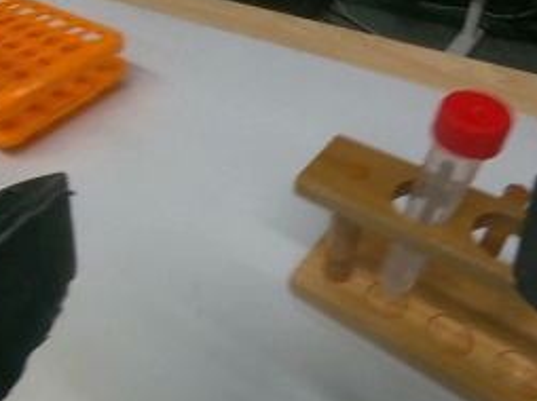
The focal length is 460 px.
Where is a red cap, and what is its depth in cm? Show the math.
Position in the image: (472, 123)
Endpoints: (438, 112), (505, 137)
Size in the image = √((505 - 438)² + (137 - 112)²) = 72 px
Actual size ≈ 1.9 cm
Depth = focal length · actual size / size in the image = 460 · 1.9 / 72 = 12.1 cm
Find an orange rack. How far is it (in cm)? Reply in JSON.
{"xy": [51, 51], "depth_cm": 34.6}
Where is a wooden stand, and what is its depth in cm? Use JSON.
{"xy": [459, 326], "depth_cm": 20.5}
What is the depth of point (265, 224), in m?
0.27
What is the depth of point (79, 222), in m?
0.28
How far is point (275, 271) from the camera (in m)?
0.25
